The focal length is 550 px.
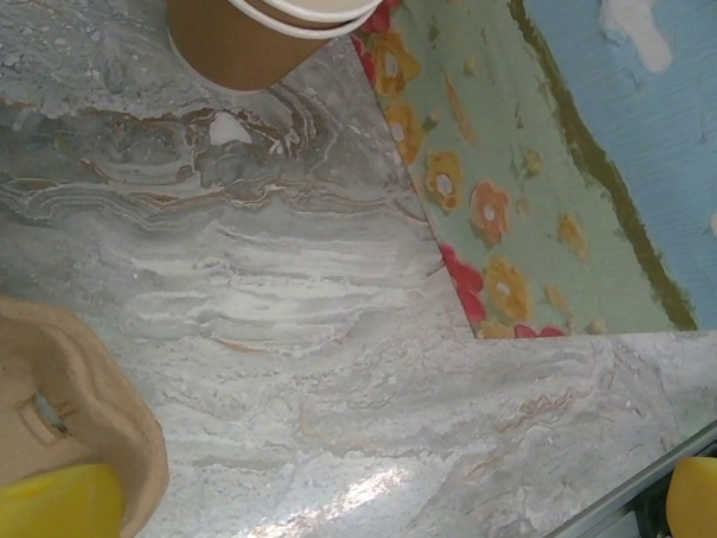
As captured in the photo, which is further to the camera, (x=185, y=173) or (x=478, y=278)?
(x=478, y=278)

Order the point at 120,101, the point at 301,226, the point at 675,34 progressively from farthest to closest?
1. the point at 301,226
2. the point at 120,101
3. the point at 675,34

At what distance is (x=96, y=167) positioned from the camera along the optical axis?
0.260 metres

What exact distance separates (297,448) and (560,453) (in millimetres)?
200

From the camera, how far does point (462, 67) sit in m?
0.279

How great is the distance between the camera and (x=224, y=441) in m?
0.269

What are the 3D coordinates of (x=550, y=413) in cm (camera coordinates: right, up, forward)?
(13.6, -10.2, 37.6)

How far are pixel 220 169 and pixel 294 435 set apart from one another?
144 mm

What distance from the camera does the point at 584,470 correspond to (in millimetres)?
385

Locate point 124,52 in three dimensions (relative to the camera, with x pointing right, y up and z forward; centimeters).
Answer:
(-11.4, 10.5, 27.3)

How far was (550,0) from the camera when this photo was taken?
227 millimetres

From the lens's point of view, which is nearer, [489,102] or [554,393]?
[489,102]

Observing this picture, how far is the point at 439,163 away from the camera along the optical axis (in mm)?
323

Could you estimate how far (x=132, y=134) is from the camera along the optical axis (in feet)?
0.884

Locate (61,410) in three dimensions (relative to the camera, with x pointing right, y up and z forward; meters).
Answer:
(-0.119, -0.057, 0.222)

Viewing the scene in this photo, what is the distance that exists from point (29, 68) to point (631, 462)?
1.512ft

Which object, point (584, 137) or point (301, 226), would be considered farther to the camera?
point (301, 226)

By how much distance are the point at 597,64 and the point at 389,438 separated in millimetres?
219

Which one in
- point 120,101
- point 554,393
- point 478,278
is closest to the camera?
point 120,101

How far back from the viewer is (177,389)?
0.262 m

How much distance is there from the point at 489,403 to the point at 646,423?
0.169 meters

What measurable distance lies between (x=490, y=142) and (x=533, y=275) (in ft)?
0.247

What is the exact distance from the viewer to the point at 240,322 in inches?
11.06
